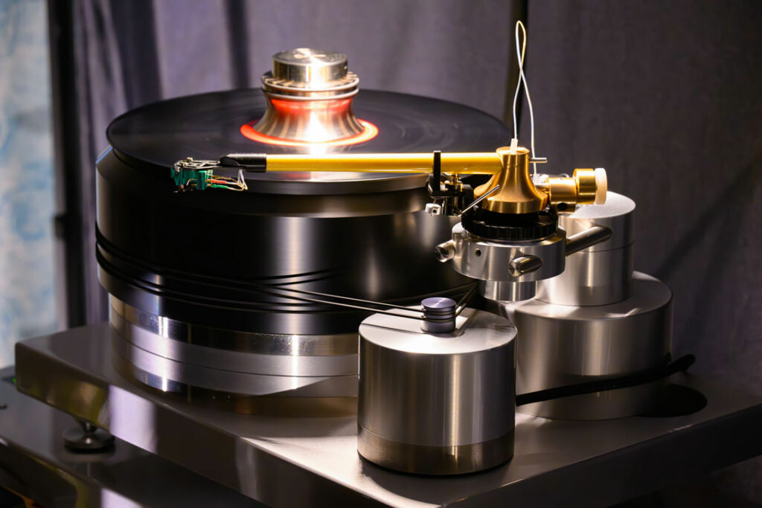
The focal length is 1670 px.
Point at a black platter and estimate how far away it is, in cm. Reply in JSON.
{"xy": [274, 215], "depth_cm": 115.9}
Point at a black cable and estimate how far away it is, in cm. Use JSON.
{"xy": [607, 383], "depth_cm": 119.5}
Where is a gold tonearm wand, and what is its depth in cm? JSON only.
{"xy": [447, 164], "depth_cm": 115.2}
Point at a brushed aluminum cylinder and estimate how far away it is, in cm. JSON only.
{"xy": [437, 393], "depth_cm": 109.4}
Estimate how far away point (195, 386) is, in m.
1.22
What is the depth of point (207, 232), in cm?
118.0
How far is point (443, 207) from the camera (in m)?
1.14
